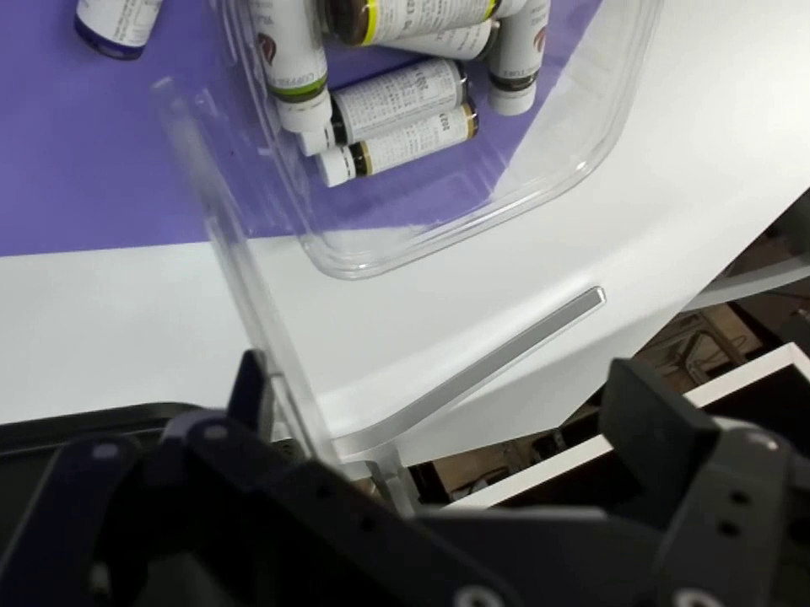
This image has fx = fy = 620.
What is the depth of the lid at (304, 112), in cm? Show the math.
Physical size: about 2.1 cm
Edge pixels: (280, 118), (331, 107)
Apparent size = sqrt((331 - 280)^2 + (118 - 107)^2) = 52 px
Depth = focal length * physical size / apparent size = 620 * 2.1 / 52 = 25.0 cm
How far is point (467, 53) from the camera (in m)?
0.26
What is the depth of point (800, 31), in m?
0.37
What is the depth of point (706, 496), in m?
0.09
